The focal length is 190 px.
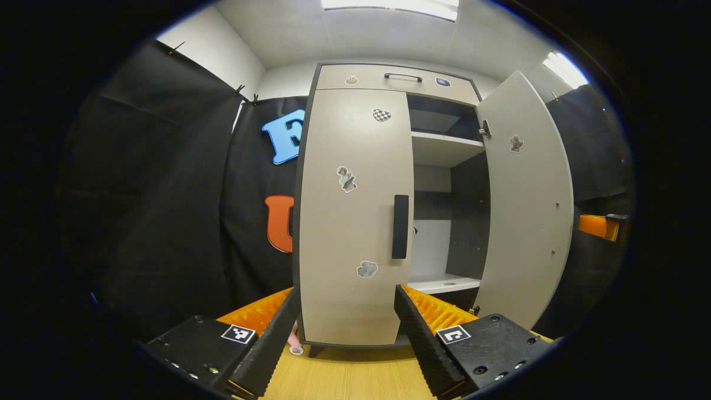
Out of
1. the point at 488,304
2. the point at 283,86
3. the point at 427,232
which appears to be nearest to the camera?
the point at 488,304

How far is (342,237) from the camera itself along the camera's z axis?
0.377m

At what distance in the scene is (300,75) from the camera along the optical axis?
3.183 ft

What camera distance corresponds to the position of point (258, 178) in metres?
0.830

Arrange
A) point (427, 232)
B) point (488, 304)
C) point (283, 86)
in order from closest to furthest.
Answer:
1. point (488, 304)
2. point (427, 232)
3. point (283, 86)

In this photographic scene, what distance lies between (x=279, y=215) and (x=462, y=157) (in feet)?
2.531

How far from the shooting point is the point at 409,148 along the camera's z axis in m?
0.393

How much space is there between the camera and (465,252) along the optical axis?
1.742ft

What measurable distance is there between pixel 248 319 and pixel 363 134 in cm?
41.2

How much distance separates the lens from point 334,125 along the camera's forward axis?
402 mm

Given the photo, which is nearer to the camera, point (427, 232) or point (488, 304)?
point (488, 304)

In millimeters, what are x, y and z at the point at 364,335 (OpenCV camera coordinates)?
(24, 372, 352)

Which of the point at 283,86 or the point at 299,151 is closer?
the point at 299,151

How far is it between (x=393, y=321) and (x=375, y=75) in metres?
0.734

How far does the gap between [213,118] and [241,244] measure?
697 mm

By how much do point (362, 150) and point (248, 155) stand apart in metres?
0.713

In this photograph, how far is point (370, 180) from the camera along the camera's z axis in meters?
0.387

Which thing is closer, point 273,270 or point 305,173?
point 305,173

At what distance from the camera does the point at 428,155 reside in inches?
22.16

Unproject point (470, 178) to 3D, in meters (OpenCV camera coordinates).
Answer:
(0.370, -0.083, 0.530)

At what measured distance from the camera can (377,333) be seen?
35.3cm

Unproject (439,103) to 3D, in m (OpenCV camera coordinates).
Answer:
(0.247, -0.326, 0.455)

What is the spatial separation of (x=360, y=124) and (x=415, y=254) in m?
0.545
